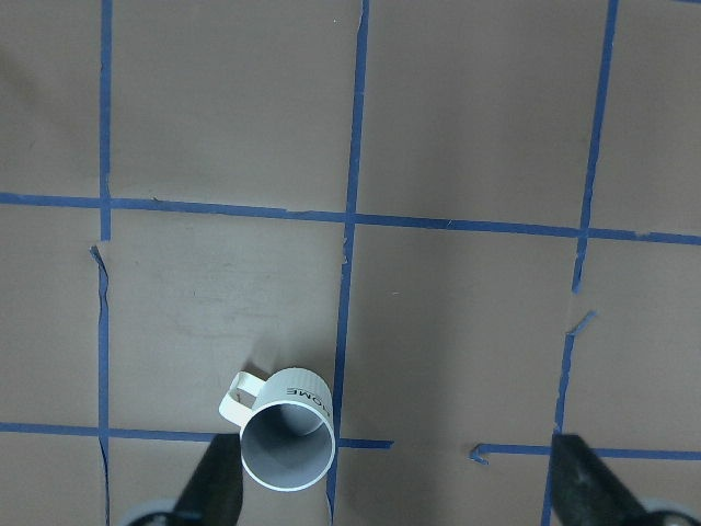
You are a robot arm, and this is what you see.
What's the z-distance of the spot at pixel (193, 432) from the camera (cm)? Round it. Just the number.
53
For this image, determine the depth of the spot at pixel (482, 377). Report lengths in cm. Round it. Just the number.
54
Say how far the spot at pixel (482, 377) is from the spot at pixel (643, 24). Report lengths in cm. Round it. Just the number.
39
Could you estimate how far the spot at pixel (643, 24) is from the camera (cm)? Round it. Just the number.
50
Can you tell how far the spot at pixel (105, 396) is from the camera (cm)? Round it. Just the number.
52
